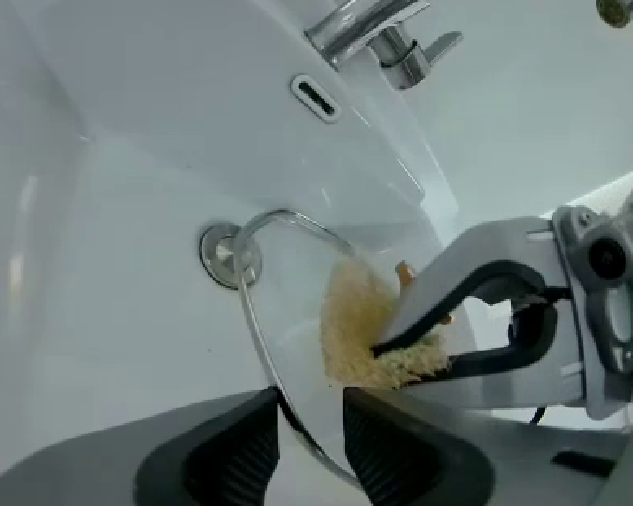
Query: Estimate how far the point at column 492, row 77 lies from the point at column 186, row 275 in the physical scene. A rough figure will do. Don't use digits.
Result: Sixty-five centimetres
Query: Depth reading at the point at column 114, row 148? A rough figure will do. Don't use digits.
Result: Fifteen centimetres
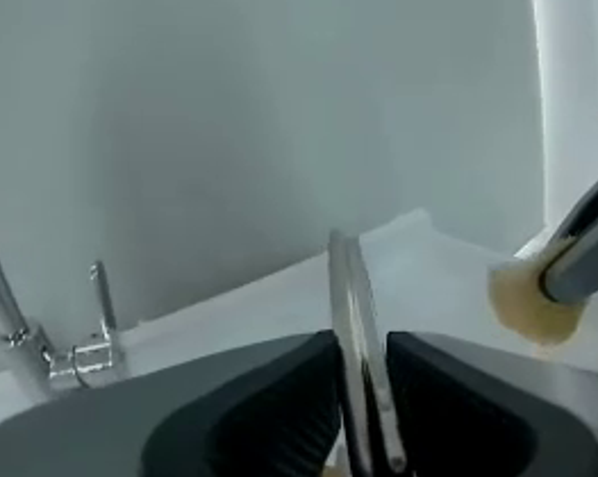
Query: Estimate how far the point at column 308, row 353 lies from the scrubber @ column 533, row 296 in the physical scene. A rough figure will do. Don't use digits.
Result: Seventeen centimetres
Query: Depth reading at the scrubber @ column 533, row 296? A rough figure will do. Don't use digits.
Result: Nineteen centimetres
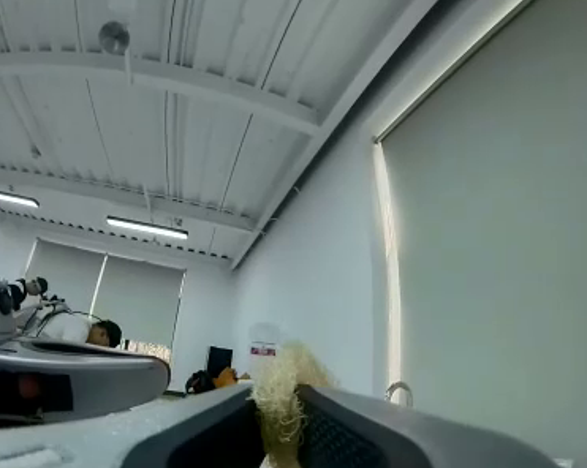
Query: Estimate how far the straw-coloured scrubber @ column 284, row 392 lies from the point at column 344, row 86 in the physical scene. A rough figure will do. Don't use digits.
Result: One hundred ninety-one centimetres
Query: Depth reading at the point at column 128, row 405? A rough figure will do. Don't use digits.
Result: Nine centimetres
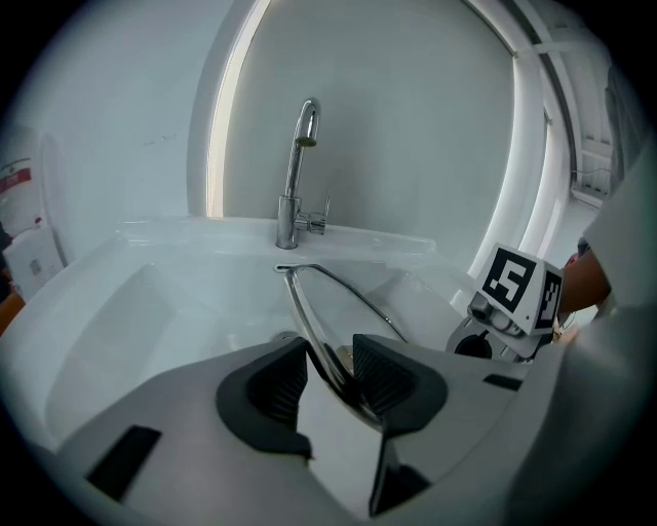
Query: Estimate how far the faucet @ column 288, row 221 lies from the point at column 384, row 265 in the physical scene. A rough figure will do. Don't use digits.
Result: Twenty-four centimetres
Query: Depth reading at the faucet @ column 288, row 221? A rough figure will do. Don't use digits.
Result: Thirty centimetres
